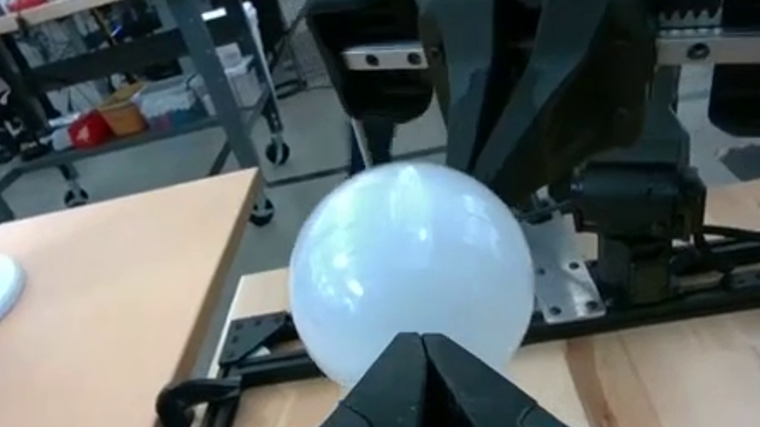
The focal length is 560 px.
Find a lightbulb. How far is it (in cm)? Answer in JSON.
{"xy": [409, 264], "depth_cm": 12.6}
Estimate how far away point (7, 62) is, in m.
2.531
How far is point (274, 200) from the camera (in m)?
2.530
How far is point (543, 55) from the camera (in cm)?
16.8
